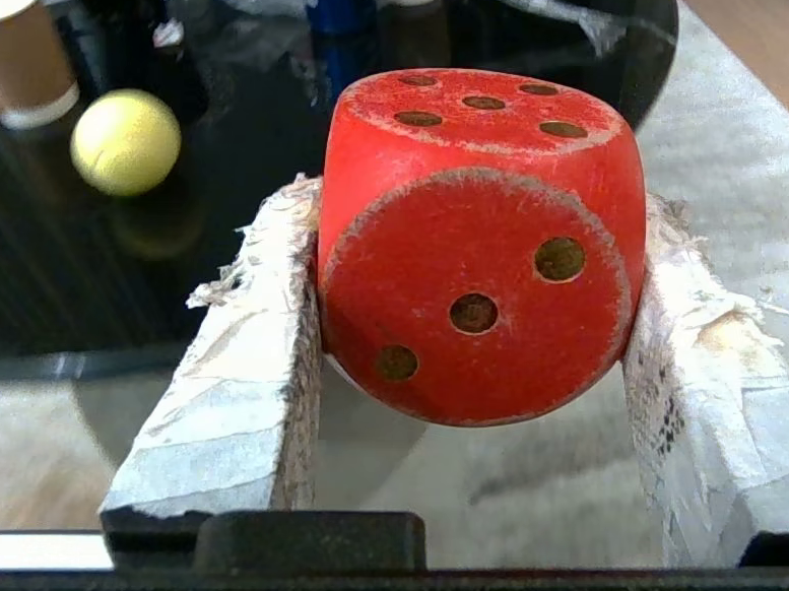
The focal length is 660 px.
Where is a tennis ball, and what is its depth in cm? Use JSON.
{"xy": [126, 141], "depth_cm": 40.8}
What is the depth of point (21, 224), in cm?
43.2
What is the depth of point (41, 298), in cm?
38.6
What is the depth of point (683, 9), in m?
1.39
